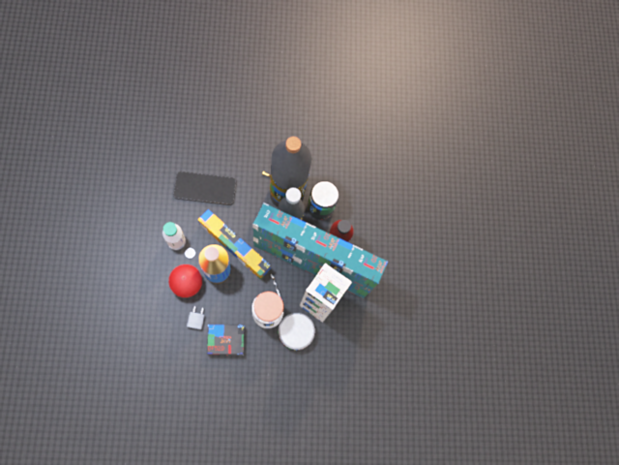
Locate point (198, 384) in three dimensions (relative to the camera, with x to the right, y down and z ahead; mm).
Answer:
(-256, 350, 1392)

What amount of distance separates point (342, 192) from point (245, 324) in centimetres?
41.5

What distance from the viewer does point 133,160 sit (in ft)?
5.007

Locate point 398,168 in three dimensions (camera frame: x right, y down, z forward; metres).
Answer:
(0.234, -0.168, 1.578)

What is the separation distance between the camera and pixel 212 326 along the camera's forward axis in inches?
55.22

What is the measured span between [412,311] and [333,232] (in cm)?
28.5

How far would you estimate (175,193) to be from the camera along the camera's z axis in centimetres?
150.3

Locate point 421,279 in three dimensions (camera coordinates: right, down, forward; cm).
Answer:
(27.8, 11.7, 150.2)

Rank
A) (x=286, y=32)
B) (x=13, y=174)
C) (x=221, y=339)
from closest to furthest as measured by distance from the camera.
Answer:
(x=221, y=339) → (x=13, y=174) → (x=286, y=32)

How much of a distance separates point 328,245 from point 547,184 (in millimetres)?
680

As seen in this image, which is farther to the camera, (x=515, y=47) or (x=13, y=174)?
(x=515, y=47)

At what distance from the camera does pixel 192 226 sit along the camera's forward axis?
149.2 centimetres

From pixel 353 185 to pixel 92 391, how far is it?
2.616ft

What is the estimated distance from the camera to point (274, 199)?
4.871 feet

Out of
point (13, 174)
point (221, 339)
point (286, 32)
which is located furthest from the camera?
point (286, 32)

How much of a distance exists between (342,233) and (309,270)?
0.143 metres

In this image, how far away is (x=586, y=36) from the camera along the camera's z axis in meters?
1.736

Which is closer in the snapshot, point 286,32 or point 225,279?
point 225,279

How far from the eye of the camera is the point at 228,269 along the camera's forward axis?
4.623ft

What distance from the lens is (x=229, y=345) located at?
4.575ft

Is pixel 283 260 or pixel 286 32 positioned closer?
pixel 283 260

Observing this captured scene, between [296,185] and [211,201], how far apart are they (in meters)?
0.264

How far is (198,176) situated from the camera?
1.519 metres
